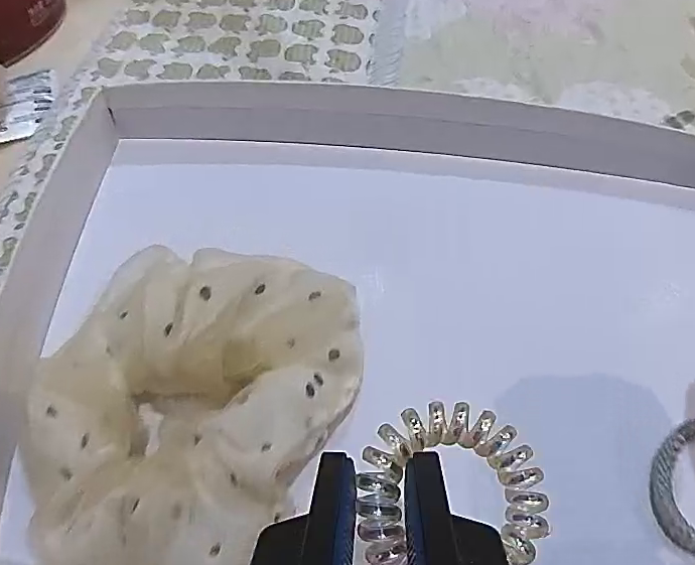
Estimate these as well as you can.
- How far away does the point at column 165, row 338 sit from the point where this was shot?
- 0.191 m
- How far away does the point at column 289, row 453 sit from the point where this was shot?
- 0.181 m
- How far away does the point at column 435, row 52 sit from the point where this was shot?
- 0.330 m
- How far away does the point at column 663, row 178 sit from the point where this was shot?
- 0.277 m
